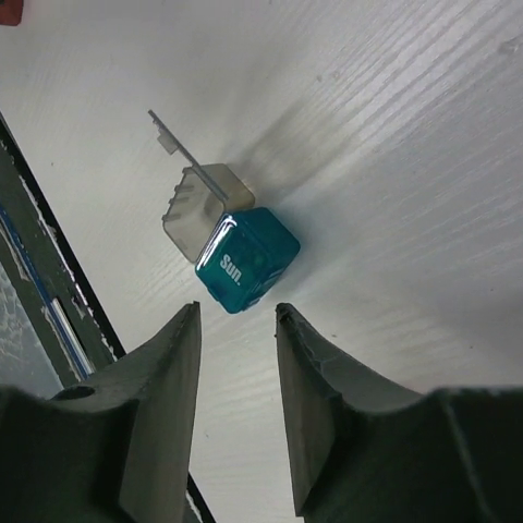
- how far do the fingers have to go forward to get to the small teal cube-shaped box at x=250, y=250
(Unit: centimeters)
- Around 2.5 centimeters.
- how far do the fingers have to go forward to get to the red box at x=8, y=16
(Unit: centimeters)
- Around 20.4 centimeters.
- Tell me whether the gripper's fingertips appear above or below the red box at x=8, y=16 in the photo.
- Below.
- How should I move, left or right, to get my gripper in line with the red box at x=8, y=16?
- Left.
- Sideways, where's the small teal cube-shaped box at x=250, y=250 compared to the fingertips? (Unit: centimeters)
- Right 0.4 centimeters.
